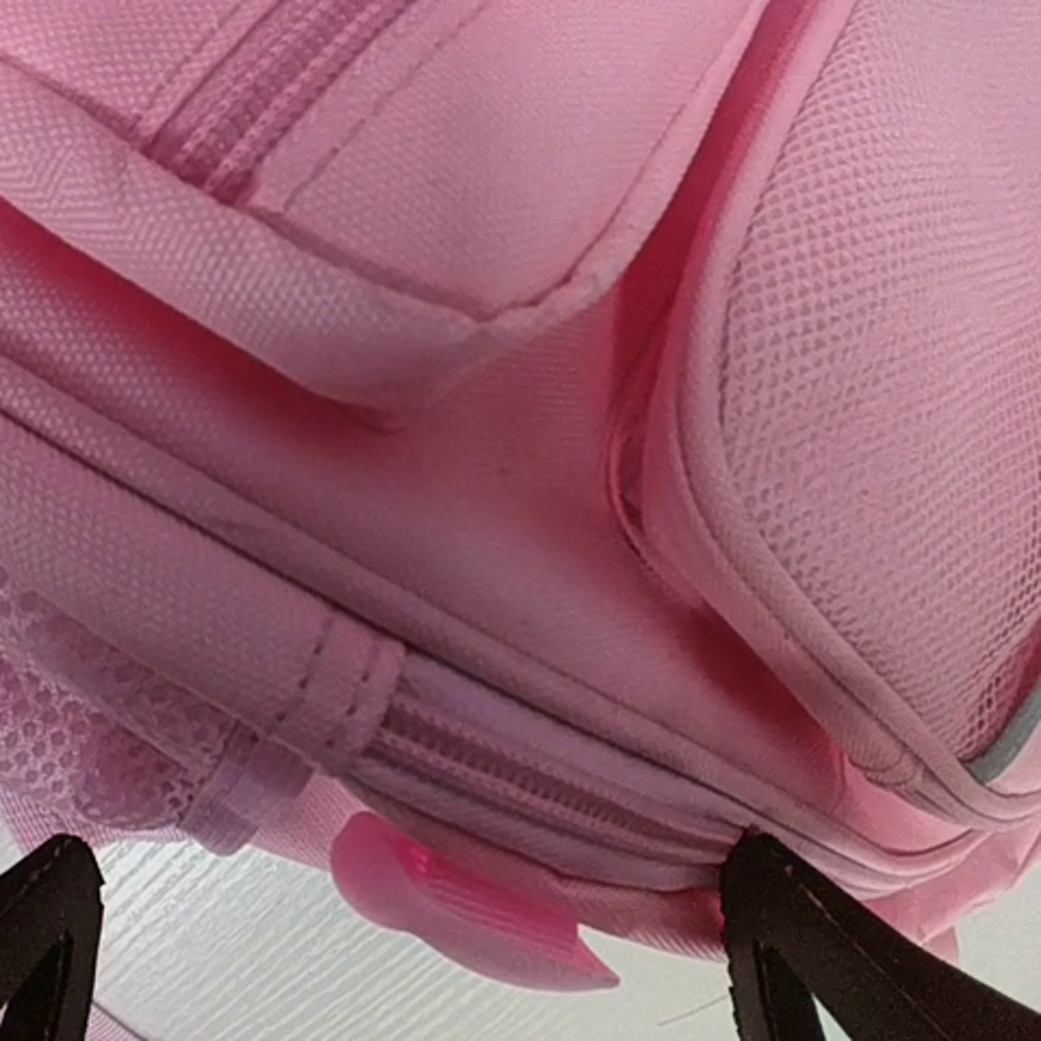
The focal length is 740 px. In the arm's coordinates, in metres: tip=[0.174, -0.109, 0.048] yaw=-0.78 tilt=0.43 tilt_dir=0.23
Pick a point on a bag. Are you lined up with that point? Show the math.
Bag: pixel (267, 541)
Spot straight below the gripper: (422, 880)
Error right in the image ≈ -0.019 m
Error up in the image ≈ 0.050 m
Image right, in the arm's axes = (cos(yaw), sin(yaw)) = (cos(-0.78), sin(-0.78)) = (0.711, -0.703)
Image up, in the arm's axes = (-sin(yaw), cos(yaw)) = (0.703, 0.711)
Move = error right * image right + error up * image up = -0.019 * (0.711, -0.703) + 0.050 * (0.703, 0.711) = (0.022, 0.049) m
New position = tip + move = (0.174, -0.109) + (0.022, 0.049) = (0.196, -0.060) m
Length of the move = sqrt(0.022^2 + 0.049^2) = 0.054 m
Lined up (within 0.02 m)? 0.054 >= 0.02, so no
